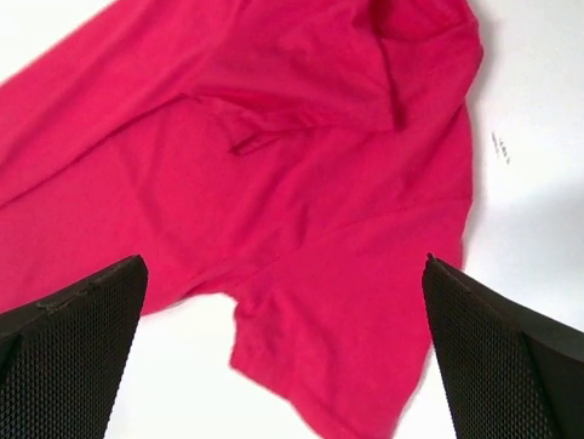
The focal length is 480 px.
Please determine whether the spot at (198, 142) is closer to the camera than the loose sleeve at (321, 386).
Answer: No
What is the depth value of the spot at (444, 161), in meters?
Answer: The depth is 0.307 meters.
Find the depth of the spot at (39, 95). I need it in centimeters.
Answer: 50.7 centimeters from the camera.
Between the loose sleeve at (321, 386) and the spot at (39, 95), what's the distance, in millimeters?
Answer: Just about 418 millimeters.
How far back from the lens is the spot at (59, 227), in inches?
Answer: The camera is 19.6 inches from the spot at (59, 227).
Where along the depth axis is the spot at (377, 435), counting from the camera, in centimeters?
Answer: Its depth is about 33.4 centimeters.
